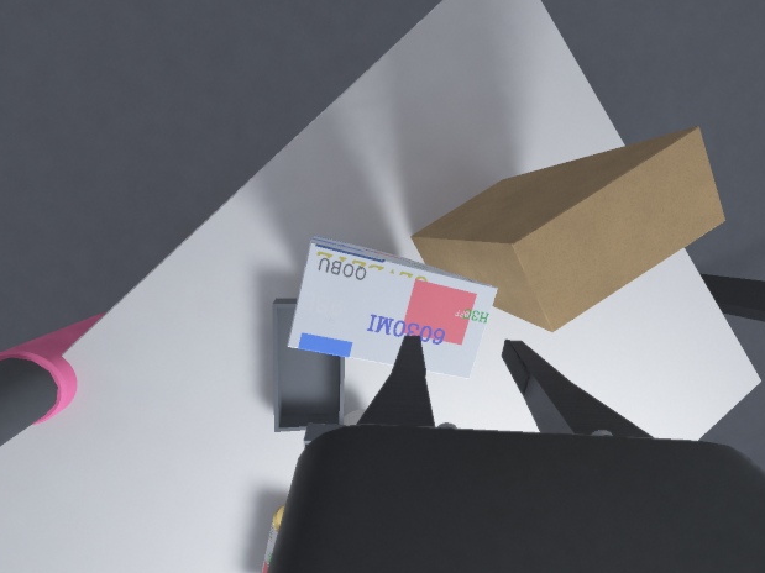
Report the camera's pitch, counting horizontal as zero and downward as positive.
75°
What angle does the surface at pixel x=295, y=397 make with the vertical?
90°
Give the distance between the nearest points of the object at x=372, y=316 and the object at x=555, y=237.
2.2 centimetres
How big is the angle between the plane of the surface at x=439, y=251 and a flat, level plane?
90°
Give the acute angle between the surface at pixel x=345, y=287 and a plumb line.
90°
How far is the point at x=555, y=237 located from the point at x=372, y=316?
12.5 centimetres
